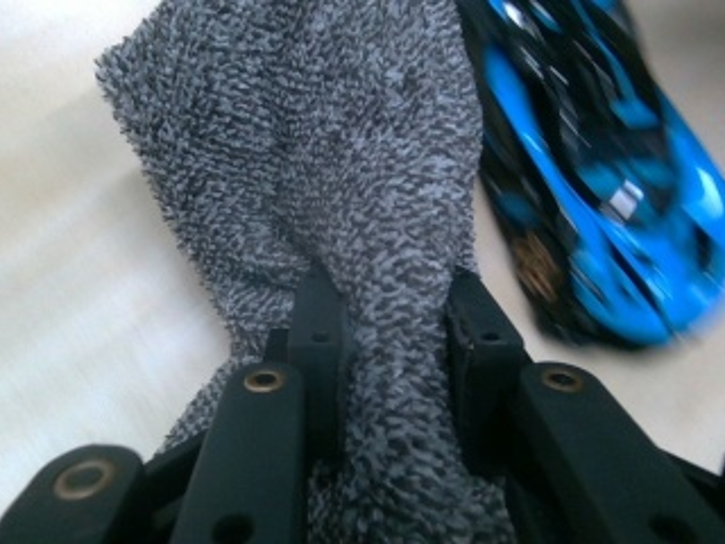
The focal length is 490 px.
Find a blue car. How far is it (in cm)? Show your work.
Pixel: (619, 207)
Opposite edges: (491, 198), (686, 125)
Size in pixels = sqrt((686 - 491)**2 + (198 - 125)**2) = 208 px
Real size ~ 6.3 cm
Depth = focal length * real size / size in pixels = 490 * 6.3 / 208 = 14.8 cm
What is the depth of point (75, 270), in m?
0.13
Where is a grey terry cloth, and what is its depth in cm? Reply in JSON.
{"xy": [295, 103], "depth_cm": 9.7}
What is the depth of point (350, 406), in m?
0.08
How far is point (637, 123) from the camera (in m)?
0.15
